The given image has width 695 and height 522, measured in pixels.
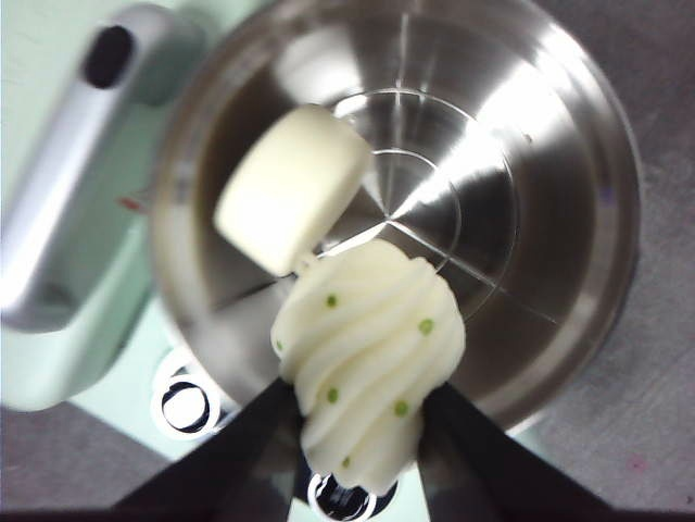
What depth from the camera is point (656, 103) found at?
0.275 meters

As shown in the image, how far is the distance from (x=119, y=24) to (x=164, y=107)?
40mm

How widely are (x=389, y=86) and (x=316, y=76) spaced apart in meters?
0.034

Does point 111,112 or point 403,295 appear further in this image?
point 111,112

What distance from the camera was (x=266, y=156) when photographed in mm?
165

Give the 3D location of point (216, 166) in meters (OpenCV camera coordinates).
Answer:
(-0.048, -0.032, 0.170)

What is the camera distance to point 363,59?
0.184m

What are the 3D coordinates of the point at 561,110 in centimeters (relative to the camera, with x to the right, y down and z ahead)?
(6.3, -4.6, 15.2)

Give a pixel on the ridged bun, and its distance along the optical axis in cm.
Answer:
(370,352), 10.0 cm

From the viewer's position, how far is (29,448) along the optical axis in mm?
329

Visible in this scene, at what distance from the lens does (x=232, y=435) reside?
0.280ft

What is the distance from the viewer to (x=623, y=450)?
0.960ft

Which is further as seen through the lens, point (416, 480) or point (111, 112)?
point (416, 480)

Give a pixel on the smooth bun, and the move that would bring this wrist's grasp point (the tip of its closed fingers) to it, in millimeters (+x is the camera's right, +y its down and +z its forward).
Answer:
(292, 185), offset (-22, -55, 42)

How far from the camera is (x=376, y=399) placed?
0.325ft

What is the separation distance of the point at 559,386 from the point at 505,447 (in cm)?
8.6

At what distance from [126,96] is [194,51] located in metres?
0.040

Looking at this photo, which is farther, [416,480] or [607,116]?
[416,480]

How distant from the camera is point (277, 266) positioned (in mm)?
184
